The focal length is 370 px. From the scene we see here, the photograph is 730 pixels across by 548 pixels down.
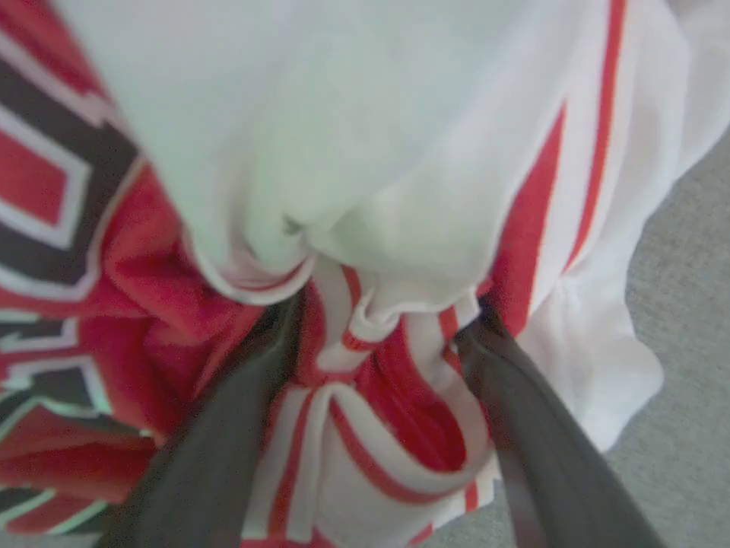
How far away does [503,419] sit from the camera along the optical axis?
0.073 metres

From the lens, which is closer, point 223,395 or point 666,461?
point 223,395

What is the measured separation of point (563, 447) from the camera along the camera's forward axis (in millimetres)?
62

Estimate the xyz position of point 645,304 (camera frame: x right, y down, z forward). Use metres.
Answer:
(0.070, 0.008, 0.092)

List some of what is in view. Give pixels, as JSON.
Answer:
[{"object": "striped trim band", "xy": [348, 412]}]

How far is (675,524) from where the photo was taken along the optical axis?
4.03 inches

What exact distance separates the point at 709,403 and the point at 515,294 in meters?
0.066

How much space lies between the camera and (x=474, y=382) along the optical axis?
8.4 cm

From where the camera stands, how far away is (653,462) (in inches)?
3.88

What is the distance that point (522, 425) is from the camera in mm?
68

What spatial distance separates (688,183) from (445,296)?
69 millimetres

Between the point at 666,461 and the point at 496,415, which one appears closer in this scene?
the point at 496,415

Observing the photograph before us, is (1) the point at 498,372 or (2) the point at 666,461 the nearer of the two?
(1) the point at 498,372

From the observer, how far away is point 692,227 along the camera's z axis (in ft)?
0.292

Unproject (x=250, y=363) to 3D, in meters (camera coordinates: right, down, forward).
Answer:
(-0.024, 0.018, 0.077)

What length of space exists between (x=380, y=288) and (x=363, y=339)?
0.011 metres

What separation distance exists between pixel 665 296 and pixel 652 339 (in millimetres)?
11

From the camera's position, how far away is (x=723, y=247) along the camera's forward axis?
0.090 meters
